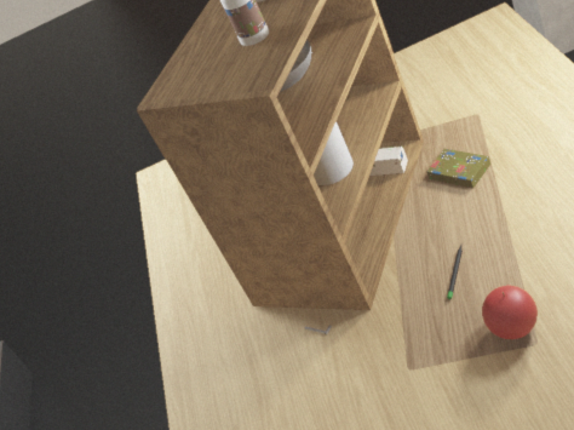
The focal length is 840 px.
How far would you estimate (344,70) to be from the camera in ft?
4.873

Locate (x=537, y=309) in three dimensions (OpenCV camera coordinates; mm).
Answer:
(389, 146, 1341)

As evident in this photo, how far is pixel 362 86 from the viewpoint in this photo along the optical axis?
1.716m

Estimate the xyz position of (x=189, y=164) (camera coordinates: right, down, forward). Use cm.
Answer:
(-16.0, -8.4, 138.0)

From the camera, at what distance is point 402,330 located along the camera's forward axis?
4.782ft

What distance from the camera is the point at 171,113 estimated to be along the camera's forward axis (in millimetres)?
1304

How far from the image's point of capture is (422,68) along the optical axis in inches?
78.51

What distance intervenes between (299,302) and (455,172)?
401 mm

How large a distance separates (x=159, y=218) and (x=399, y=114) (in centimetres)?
60.4

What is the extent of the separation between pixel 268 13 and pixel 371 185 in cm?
47.8

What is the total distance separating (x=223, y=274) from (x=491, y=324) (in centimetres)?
59.6

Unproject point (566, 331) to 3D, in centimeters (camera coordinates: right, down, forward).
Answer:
(43.3, 18.0, 134.0)

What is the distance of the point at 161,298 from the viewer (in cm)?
174.3

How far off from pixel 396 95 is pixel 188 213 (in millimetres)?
561

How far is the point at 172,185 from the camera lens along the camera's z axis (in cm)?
202.4

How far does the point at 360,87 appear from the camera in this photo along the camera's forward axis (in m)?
1.716

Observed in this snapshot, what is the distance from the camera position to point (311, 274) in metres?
1.493
